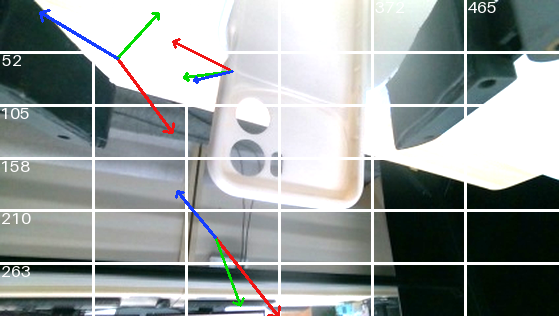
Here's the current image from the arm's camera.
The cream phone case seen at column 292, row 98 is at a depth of 15 centimetres.
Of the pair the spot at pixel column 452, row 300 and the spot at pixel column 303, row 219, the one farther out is the spot at pixel column 303, row 219.
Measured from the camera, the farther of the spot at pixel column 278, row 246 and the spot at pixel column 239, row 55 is the spot at pixel column 278, row 246.
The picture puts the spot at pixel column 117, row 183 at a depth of 122 centimetres.
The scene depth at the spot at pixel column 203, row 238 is 125 centimetres.
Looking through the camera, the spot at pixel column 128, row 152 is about 138 centimetres away.
